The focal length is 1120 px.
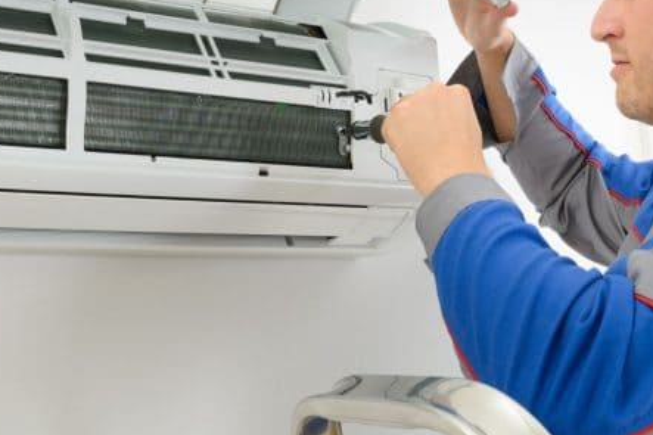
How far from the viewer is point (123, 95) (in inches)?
54.1

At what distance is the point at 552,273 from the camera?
1.17 m

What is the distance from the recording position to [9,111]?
130cm

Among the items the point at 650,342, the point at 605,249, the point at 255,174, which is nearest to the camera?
the point at 650,342

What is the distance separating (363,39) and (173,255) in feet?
1.41

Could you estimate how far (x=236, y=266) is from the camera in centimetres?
174

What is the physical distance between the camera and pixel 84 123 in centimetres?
134

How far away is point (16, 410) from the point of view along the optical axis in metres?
1.51

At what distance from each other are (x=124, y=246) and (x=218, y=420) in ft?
1.10

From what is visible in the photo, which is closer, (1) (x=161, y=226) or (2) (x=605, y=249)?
(1) (x=161, y=226)

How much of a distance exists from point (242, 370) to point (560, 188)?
590 millimetres

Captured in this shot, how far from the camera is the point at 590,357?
1.15 m

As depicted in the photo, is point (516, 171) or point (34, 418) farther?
point (516, 171)

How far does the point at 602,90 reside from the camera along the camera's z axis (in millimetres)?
2241

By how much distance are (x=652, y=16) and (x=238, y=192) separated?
0.59 meters

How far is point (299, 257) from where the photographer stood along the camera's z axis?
5.92 ft

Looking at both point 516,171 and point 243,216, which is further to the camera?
point 516,171

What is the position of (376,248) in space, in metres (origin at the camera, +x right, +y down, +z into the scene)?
(0.08, 0.05, 1.79)

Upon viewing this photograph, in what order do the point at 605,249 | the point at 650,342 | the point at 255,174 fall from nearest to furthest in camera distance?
1. the point at 650,342
2. the point at 255,174
3. the point at 605,249

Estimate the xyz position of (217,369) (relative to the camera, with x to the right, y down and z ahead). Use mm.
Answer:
(-166, 228, 1700)

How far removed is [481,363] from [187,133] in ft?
1.59

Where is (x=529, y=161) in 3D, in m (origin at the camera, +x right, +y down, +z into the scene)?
(0.33, -0.09, 1.82)

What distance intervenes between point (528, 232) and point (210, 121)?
0.46 meters
